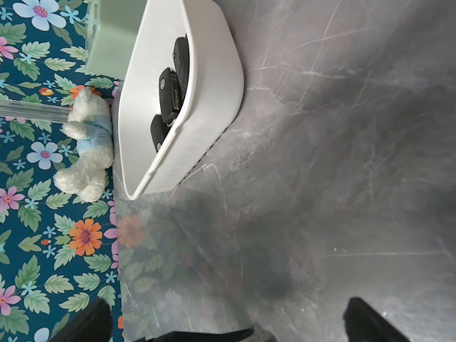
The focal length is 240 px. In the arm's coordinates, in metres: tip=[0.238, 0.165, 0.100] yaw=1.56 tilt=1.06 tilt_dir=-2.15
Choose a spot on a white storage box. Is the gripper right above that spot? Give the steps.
White storage box: pixel (171, 23)
Spot straight below the gripper: (352, 266)
Offset right in the picture ≈ -0.187 m
Offset up in the picture ≈ 0.222 m
Picture right, in the arm's axes = (cos(yaw), sin(yaw)) = (cos(1.56), sin(1.56)) = (0.011, 1.000)
Picture up, in the arm's axes = (-sin(yaw), cos(yaw)) = (-1.000, 0.011)
Move = offset right × picture right + offset up × picture up = -0.187 × (0.011, 1.000) + 0.222 × (-1.000, 0.011) = (-0.224, -0.185) m
Goal = tip + move = (0.238, 0.165) + (-0.224, -0.185) = (0.014, -0.020) m
Distance to move = √((-0.224)² + (-0.185)²) = 0.291 m
Lined up (within 0.02 m)? 0.291 ≥ 0.02, so no
